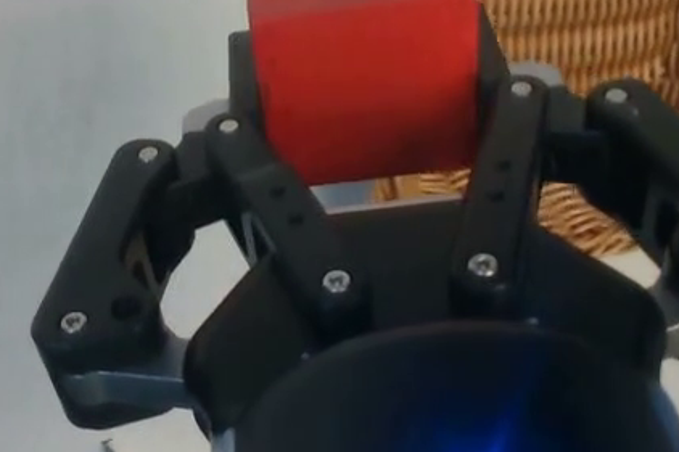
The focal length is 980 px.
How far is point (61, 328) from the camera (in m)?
0.15
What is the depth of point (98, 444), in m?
0.57
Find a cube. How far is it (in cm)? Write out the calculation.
Position in the image: (366, 39)
Endpoints: (254, 57), (479, 32)
Size in the image = √((479 - 254)² + (57 - 32)²) = 226 px
Actual size ≈ 4.2 cm
Depth = focal length × actual size / size in the image = 980 × 4.2 / 226 = 18.2 cm
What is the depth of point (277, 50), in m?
0.18
